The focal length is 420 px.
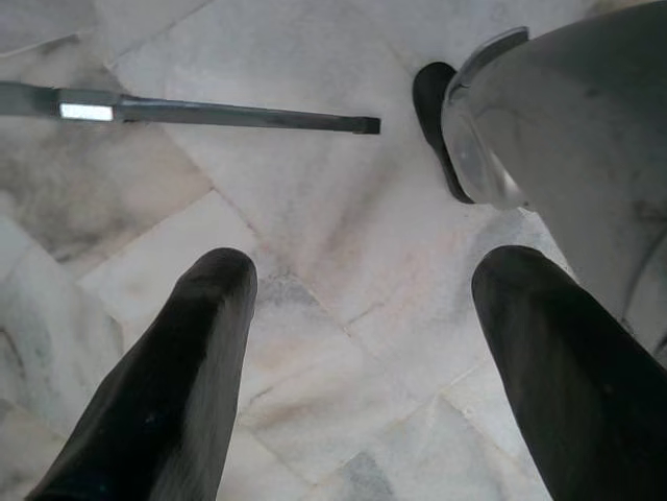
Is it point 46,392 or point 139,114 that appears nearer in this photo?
point 139,114

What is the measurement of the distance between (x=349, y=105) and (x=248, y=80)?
14.4cm

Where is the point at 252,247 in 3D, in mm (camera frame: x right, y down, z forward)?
(-124, -5, 636)

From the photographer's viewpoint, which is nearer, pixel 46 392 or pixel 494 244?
pixel 494 244

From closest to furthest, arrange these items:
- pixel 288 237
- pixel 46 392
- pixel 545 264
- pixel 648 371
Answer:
pixel 648 371, pixel 545 264, pixel 288 237, pixel 46 392

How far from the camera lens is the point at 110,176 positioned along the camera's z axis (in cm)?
62.8

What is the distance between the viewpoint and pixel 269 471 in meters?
0.750

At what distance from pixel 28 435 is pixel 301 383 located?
1.883ft

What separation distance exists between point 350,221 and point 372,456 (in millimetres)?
416

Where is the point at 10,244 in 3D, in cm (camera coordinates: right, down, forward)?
(-53.9, -1.0, 68.3)

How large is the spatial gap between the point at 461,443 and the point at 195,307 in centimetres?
73.1

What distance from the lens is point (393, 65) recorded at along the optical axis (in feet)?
1.801

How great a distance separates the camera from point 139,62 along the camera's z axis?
1.897 feet

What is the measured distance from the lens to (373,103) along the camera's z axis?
56.4 centimetres

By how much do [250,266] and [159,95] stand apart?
585 mm

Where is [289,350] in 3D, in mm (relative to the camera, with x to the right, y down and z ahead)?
(-73, 162, 676)

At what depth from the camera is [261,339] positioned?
0.677 meters

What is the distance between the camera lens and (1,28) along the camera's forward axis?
589 millimetres

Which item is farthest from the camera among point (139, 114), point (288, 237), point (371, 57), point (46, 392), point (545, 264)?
point (46, 392)

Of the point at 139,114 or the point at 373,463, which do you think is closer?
the point at 139,114

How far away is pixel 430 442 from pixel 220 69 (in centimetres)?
66.9

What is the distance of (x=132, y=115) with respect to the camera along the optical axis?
13.12 inches

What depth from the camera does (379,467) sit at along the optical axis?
2.362 ft
